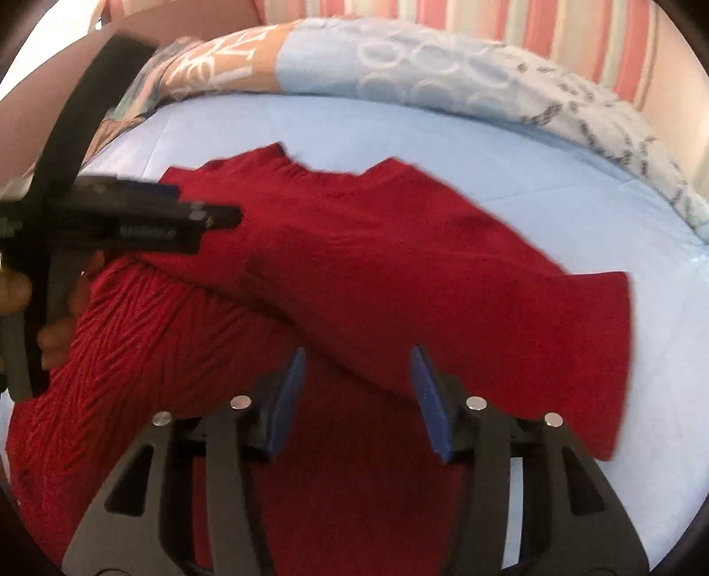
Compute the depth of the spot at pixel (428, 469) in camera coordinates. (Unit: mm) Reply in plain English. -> 120 mm or so.
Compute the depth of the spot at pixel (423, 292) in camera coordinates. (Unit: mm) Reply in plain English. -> 166 mm or so.
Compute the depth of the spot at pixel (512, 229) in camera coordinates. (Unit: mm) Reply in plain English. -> 223 mm or so.
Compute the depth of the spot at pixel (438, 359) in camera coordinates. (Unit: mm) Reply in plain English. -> 145 mm or so.
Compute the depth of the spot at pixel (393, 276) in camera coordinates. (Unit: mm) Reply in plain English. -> 175 mm or so.
